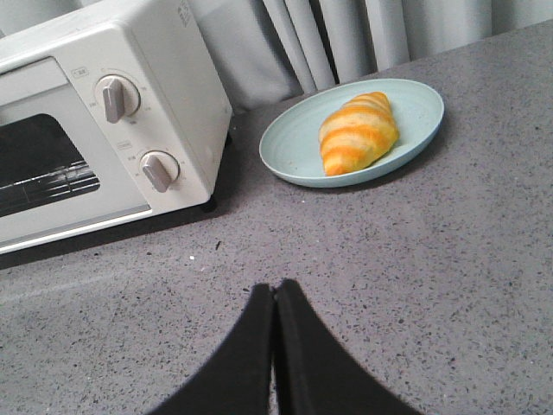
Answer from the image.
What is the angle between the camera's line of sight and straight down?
54 degrees

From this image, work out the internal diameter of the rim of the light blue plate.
19.5cm

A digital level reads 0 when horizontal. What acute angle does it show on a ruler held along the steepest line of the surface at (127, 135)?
89 degrees

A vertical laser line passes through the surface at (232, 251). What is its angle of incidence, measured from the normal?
0 degrees

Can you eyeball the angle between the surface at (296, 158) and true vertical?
84 degrees

